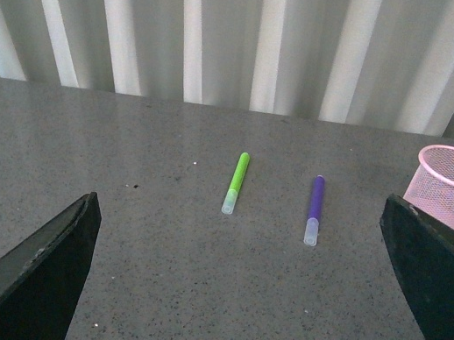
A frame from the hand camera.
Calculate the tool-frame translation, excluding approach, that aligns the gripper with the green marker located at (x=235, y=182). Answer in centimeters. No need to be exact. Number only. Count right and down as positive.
(4, 25)

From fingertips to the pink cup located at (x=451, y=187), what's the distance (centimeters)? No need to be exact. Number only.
41

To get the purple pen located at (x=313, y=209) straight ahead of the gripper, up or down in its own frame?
down

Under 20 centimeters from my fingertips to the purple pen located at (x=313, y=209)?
No.

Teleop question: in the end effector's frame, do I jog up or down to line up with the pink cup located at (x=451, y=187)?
down

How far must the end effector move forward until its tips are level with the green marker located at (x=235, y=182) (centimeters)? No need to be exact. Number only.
33

